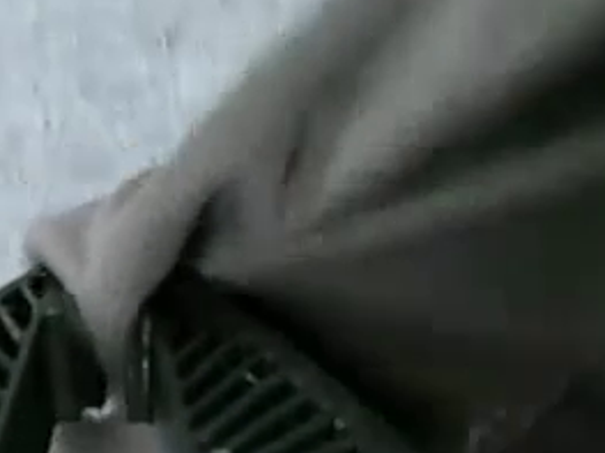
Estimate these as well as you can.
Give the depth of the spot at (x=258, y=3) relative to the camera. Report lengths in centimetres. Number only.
36.7

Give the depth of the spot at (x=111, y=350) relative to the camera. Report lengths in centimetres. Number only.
12.5

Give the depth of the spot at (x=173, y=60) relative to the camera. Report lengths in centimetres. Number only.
36.2

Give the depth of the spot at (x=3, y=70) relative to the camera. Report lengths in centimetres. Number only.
36.7

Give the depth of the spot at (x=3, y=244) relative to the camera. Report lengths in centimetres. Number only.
34.4

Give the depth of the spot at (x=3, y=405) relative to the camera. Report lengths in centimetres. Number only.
10.0

